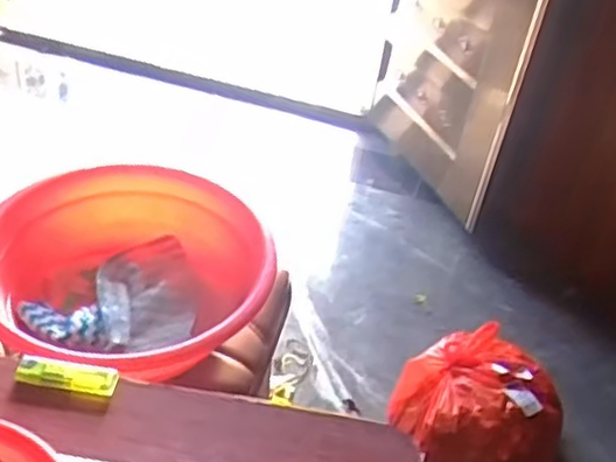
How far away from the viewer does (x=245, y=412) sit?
0.63 metres

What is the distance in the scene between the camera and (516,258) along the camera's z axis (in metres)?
1.83

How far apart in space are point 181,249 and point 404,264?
3.231ft

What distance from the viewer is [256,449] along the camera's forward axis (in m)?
0.61

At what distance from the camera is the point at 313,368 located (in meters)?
1.44

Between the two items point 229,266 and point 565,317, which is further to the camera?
point 565,317

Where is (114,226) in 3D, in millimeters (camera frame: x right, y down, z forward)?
(-248, -5, 980)

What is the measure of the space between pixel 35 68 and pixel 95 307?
2.16 metres

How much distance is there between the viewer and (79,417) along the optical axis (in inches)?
24.09

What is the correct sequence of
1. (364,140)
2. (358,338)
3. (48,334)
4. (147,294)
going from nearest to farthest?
(48,334) → (147,294) → (358,338) → (364,140)

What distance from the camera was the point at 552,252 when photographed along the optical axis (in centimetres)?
178.1

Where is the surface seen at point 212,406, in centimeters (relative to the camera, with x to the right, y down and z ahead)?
(-7.9, 14.6, 63.6)

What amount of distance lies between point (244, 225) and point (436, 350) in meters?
0.53

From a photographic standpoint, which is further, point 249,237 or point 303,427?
point 249,237

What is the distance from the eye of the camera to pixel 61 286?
34.07 inches

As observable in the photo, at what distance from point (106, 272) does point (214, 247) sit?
137mm

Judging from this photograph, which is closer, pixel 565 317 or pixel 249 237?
pixel 249 237

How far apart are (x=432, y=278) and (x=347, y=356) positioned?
16.06 inches

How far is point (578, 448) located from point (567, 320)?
0.33 m

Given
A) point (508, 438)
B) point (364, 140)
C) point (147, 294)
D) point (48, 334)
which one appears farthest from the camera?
point (364, 140)

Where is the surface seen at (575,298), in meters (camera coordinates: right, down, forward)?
(0.585, 0.147, 1.714)

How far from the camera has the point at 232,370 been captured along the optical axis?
0.87 m

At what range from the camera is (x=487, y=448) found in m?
1.18
